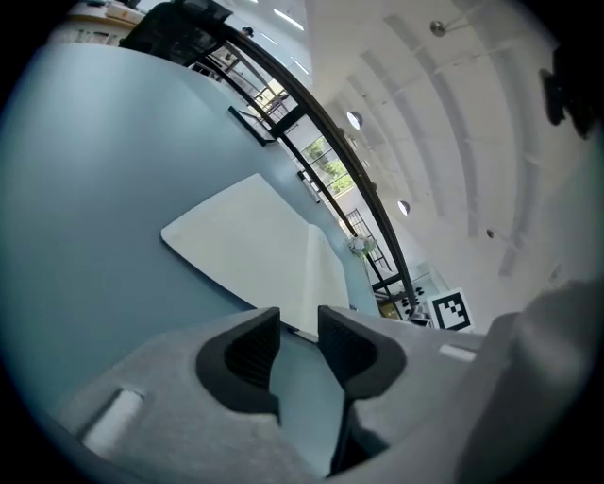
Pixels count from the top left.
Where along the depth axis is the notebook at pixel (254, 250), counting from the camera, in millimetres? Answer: Roughly 136 mm from the viewpoint.
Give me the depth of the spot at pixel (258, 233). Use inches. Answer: I'd estimate 6.1 in.
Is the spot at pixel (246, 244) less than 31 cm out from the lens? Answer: yes
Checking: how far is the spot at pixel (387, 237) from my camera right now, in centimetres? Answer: The depth is 86.9 cm.
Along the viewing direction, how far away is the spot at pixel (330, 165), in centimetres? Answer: I'd say 572.8 cm.
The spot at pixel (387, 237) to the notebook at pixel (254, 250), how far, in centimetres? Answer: My estimate is 96.1 cm.
